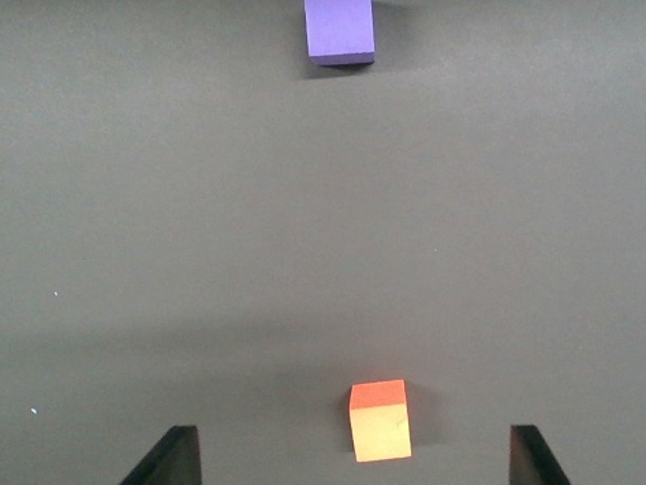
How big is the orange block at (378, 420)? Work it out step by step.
Physical size ~ 8.5 cm
Endpoints: (375, 381), (383, 460)
Size in the image = sqrt((383 - 375)**2 + (460 - 381)**2) = 79 px
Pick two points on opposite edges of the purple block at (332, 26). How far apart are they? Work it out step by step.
Physical size ~ 6.1 cm
Endpoints: (306, 28), (373, 23)
Size in the image = sqrt((373 - 306)**2 + (28 - 23)**2) = 67 px
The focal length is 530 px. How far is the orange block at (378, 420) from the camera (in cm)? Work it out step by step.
Depth = focal length * physical size / size in the image = 530 * 8.5 / 79 = 57.0 cm
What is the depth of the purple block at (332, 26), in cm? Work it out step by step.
Depth = focal length * physical size / size in the image = 530 * 6.1 / 67 = 48.3 cm
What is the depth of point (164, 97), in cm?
55.1
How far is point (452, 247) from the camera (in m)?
0.582
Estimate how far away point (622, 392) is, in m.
0.615
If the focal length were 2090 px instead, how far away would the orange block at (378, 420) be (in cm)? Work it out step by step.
Depth = focal length * physical size / size in the image = 2090 * 8.5 / 79 = 224.9 cm
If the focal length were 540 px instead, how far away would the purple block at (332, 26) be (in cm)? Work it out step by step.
Depth = focal length * physical size / size in the image = 540 * 6.1 / 67 = 49.2 cm
